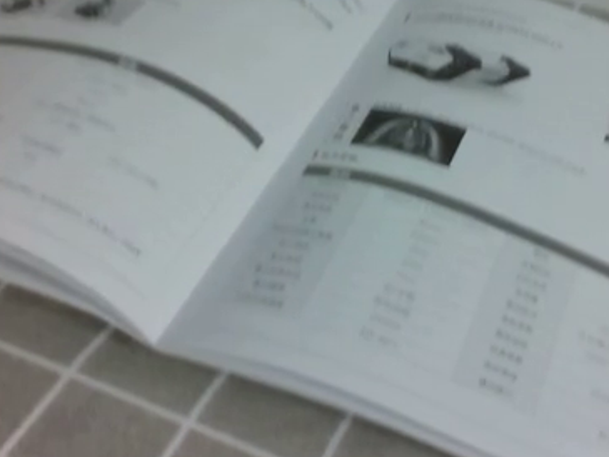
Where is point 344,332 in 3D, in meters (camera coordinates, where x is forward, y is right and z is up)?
(0.360, 0.014, -0.037)

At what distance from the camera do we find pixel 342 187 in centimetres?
41.7

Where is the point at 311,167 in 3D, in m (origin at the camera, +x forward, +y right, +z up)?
(0.429, 0.003, 0.026)

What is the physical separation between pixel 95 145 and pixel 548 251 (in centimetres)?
18.4

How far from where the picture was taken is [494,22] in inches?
20.37

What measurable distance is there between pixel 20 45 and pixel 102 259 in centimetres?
13.6

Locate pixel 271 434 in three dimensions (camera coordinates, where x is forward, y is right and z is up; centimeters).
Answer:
(35.2, -1.1, -7.1)

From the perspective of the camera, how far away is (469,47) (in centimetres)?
49.8

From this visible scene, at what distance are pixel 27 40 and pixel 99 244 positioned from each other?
13.2 centimetres

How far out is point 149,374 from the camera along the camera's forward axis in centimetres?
36.8

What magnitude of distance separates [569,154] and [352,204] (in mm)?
110

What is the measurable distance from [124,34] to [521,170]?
186 millimetres

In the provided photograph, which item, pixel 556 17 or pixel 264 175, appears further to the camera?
pixel 556 17

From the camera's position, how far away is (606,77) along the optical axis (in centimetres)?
49.7

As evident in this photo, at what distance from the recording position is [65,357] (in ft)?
1.217

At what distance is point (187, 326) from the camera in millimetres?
367

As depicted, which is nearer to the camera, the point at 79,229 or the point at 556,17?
the point at 79,229

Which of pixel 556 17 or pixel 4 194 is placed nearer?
pixel 4 194

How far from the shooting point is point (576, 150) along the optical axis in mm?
452

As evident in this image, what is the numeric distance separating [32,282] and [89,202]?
0.036 metres

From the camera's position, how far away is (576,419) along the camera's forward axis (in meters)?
0.352
